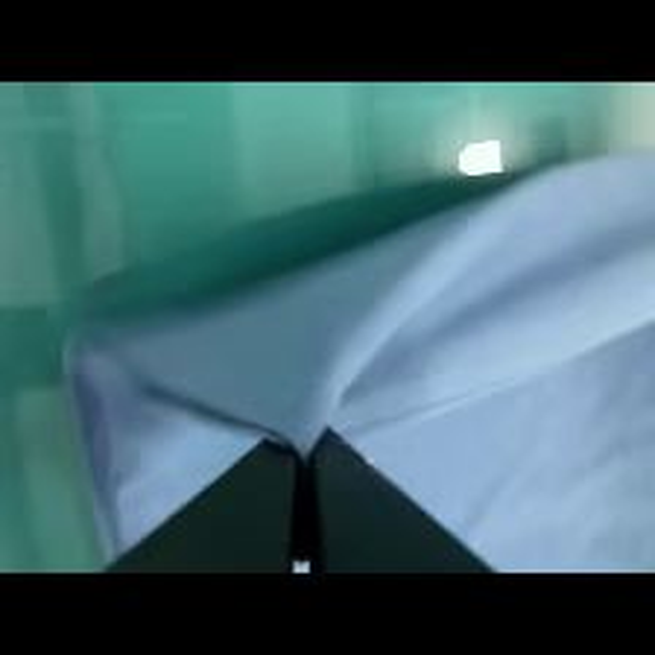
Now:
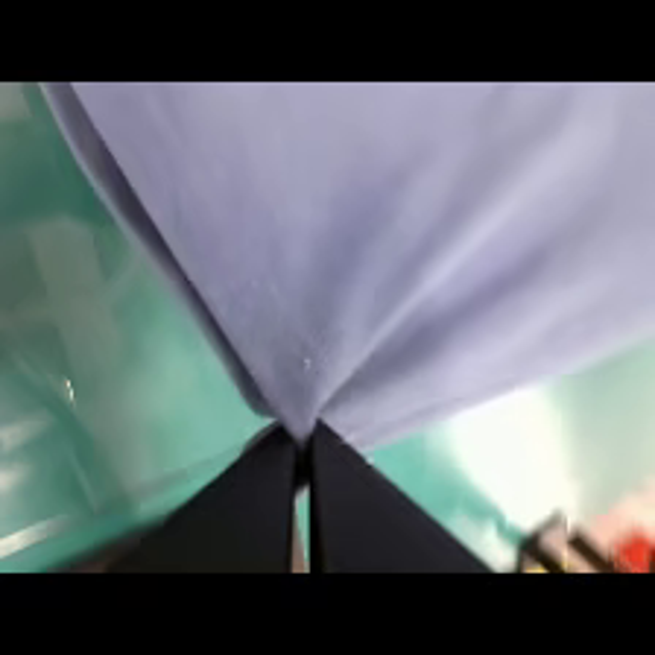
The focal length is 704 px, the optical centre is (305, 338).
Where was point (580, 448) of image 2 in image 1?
out of view
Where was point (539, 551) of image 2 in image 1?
out of view
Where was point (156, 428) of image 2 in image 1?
out of view
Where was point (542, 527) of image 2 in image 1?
out of view
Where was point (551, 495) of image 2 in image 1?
out of view
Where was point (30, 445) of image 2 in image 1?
out of view
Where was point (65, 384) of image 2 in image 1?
out of view
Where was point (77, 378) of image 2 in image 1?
out of view
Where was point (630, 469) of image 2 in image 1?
out of view
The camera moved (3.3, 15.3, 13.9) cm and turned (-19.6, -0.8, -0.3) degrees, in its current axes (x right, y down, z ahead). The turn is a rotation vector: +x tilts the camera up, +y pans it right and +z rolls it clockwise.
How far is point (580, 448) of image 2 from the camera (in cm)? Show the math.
Match in image 1: out of view, so can't triangulate
Depth by eye ≈ 46.4 cm
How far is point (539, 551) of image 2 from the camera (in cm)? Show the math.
Match in image 1: out of view, so can't triangulate
Depth by eye ≈ 47.5 cm
